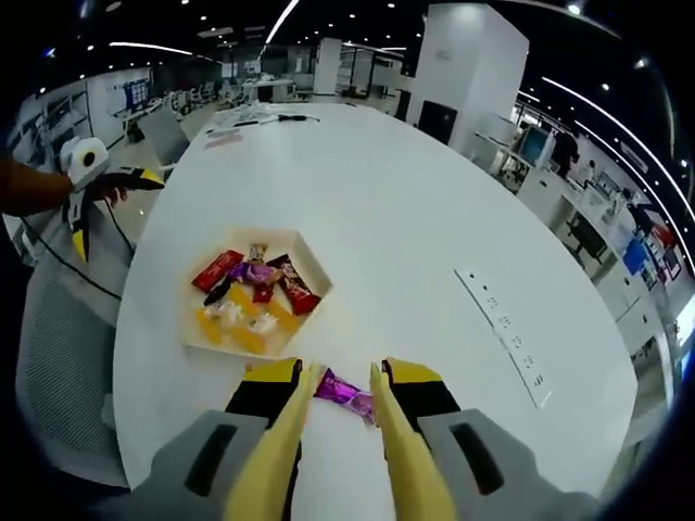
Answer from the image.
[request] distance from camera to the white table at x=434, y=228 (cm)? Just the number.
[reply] 45.5
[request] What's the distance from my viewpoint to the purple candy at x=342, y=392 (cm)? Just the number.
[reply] 21.1
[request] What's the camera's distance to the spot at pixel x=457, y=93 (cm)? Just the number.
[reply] 189.8
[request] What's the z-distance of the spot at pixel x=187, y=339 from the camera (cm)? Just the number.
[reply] 22.4
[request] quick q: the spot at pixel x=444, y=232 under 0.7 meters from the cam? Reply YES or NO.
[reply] YES.
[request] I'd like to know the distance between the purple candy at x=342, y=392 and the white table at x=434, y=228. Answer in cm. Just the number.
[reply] 37.2
